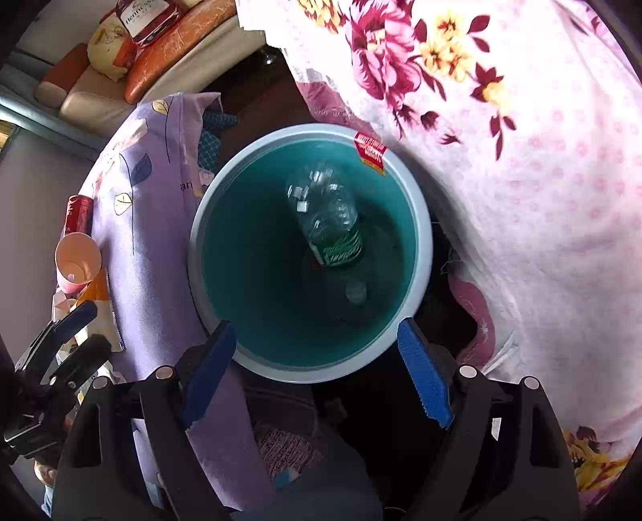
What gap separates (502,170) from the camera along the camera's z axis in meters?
0.108

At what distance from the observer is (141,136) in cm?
25.5

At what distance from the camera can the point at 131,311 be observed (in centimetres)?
19.4

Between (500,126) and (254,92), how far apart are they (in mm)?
1100

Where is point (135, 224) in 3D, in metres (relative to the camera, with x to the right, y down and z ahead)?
(-0.193, -0.037, 0.209)

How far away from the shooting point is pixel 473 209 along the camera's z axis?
0.164 m

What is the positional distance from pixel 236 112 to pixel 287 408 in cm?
108.1

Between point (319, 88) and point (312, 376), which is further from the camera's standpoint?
point (319, 88)

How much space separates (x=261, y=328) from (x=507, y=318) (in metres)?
0.266

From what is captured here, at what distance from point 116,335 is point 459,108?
0.369 metres

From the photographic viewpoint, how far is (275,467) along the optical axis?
7.66 inches

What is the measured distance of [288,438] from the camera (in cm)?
23.0

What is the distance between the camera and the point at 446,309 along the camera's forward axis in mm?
425

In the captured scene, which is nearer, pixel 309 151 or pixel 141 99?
pixel 309 151

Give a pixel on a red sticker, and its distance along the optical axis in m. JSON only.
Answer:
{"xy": [371, 154], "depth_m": 0.195}

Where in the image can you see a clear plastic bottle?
(329, 213)

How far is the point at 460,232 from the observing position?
20.7 centimetres

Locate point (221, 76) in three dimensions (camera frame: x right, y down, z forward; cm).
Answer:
(-47.5, -90.9, 90.9)

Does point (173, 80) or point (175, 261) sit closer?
point (175, 261)
